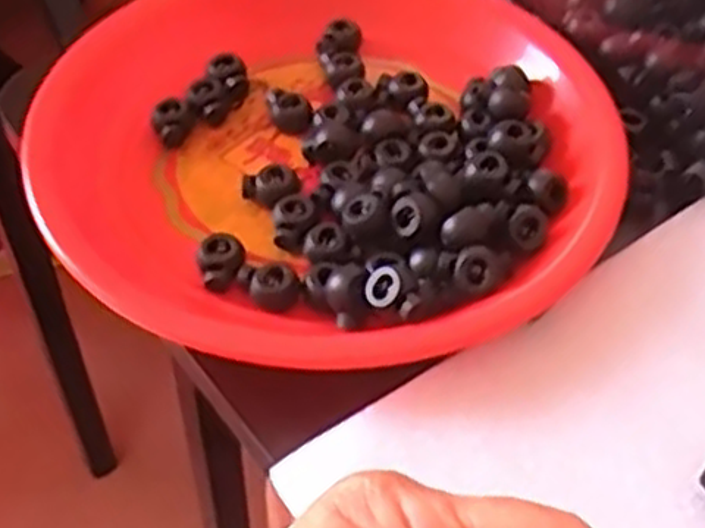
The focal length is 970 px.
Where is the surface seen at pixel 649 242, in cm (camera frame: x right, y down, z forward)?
(11.3, -0.8, 37.0)

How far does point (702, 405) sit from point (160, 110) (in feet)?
0.79

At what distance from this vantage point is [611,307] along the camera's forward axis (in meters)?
0.35

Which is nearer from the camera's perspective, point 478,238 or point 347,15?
point 478,238

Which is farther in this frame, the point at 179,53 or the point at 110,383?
the point at 110,383

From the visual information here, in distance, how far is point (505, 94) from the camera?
1.331ft

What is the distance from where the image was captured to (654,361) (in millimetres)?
331

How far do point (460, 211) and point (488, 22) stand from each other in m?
0.15

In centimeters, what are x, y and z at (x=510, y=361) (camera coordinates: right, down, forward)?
(5.3, 3.3, 32.9)

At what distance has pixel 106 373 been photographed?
116.8 centimetres

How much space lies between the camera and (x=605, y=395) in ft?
1.06

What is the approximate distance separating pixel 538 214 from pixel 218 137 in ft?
0.47

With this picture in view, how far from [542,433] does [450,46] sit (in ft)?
0.72

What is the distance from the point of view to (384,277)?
328 millimetres

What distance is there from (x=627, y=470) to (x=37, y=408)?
0.99m

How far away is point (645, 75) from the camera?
0.42 metres

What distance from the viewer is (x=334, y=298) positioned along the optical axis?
339 millimetres

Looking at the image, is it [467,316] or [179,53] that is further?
[179,53]

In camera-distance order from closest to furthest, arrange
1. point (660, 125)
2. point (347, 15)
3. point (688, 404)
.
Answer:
point (688, 404) → point (660, 125) → point (347, 15)

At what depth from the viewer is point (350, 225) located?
0.36m

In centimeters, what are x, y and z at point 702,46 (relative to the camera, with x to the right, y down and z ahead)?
(15.4, -9.6, 42.8)

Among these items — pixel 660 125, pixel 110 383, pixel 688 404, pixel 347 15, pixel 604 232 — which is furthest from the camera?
pixel 110 383
